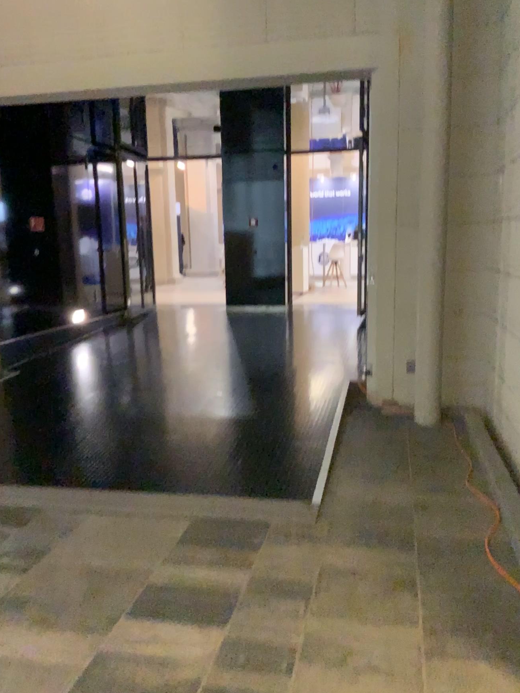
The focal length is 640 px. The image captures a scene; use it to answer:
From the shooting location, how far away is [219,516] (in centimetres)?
348

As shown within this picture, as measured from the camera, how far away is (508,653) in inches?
94.4

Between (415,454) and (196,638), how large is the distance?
2.46 meters

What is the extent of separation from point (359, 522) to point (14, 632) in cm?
178

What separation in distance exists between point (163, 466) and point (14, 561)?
47.7 inches

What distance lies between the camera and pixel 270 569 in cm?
292

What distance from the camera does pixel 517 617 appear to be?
2592mm

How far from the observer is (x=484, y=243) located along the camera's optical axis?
4903 mm

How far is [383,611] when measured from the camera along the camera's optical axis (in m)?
2.65

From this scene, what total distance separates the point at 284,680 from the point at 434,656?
584 mm

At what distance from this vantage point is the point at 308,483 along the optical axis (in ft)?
12.2

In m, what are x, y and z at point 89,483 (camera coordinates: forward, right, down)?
(4.07, -1.09, 0.88)

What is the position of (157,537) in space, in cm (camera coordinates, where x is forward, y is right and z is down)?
(325, -52, 98)

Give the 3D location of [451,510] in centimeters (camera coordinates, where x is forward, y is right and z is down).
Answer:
(361, 109, 93)

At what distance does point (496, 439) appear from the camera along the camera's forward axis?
466cm

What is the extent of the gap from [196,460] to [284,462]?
59cm

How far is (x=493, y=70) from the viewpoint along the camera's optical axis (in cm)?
442

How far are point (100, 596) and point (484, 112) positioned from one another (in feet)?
13.5
